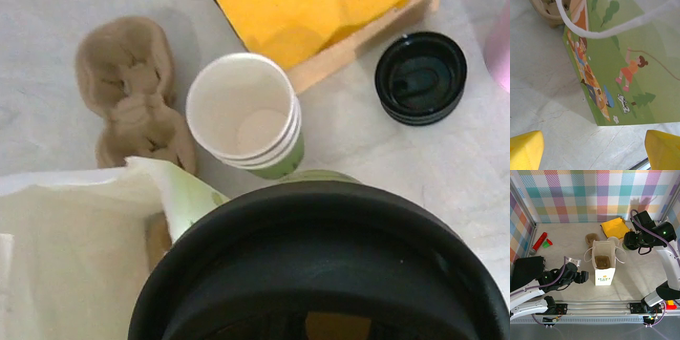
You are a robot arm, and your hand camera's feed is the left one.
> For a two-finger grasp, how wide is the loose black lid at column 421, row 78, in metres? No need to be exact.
0.09 m.
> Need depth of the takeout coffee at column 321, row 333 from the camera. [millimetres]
83 mm.
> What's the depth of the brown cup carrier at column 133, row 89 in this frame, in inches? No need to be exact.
19 in.
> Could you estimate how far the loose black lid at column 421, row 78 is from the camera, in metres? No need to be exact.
0.43 m.
